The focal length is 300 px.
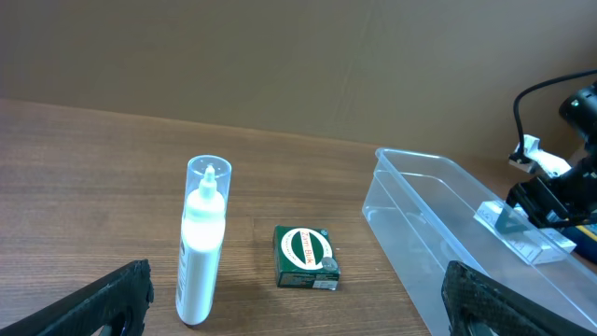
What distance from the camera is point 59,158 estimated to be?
0.393m

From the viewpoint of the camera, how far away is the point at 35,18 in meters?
0.443

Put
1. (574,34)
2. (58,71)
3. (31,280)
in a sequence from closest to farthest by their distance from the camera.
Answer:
(31,280) < (58,71) < (574,34)

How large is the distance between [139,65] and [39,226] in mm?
312

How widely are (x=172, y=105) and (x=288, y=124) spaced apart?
0.225 meters

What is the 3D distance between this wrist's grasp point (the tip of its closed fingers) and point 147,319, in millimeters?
213

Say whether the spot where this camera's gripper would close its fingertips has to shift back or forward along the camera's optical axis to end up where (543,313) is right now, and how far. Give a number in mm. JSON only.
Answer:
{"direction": "back", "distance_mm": 33}

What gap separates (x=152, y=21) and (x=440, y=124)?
0.624m

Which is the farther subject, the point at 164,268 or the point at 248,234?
the point at 248,234

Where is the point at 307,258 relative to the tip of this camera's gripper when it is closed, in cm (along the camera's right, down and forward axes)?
(0.9, 5.8, 21.5)

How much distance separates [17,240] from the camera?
10.97 inches

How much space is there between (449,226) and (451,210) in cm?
2.3

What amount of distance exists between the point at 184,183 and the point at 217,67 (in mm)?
235

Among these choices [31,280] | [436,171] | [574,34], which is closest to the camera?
[31,280]

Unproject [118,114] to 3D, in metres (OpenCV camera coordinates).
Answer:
(-0.320, -0.097, 0.534)

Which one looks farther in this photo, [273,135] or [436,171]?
[273,135]

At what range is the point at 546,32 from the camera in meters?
0.632

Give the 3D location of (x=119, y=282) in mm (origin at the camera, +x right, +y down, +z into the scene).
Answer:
(-47, 30, 79)

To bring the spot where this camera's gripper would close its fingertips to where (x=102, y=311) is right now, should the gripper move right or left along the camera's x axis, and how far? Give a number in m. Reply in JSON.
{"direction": "left", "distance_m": 0.047}

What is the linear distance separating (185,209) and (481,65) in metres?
0.686

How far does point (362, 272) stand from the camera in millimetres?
347

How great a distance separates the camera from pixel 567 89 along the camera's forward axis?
2.377 feet

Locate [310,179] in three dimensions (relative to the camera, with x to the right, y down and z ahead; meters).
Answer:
(0.018, 0.018, 0.496)

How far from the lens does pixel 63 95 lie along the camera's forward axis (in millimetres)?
506

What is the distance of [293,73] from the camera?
56.9cm

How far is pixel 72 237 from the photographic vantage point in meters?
0.294

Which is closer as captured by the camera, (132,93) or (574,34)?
(132,93)
